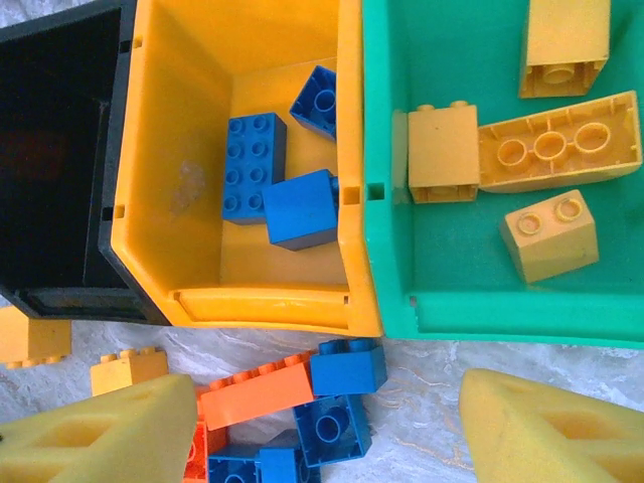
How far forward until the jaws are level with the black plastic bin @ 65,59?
about 21.5 centimeters
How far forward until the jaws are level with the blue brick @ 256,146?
about 16.4 centimeters
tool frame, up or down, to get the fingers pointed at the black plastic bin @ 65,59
up
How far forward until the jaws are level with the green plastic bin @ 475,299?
about 6.7 centimeters
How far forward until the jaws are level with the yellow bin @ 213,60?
about 20.6 centimeters
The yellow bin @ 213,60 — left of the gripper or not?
yes
